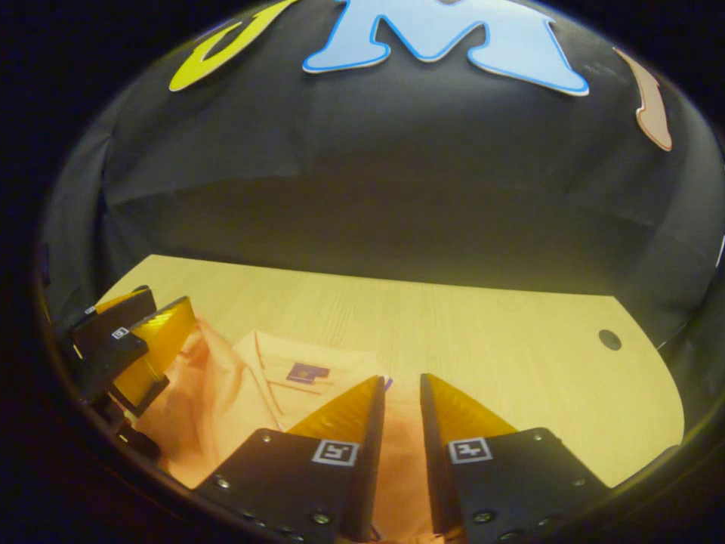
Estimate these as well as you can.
the shirt at (248, 385) camera range ... 193 mm
the table at (521, 339) z distance from camera ... 248 mm
nearer to lens (the spot at (492, 275) / the spot at (443, 100)) ... The spot at (443, 100)
the spot at (306, 373) camera depth ... 218 mm
depth reading for the spot at (237, 329) ... 274 mm
distance from camera to the spot at (313, 268) ... 382 mm
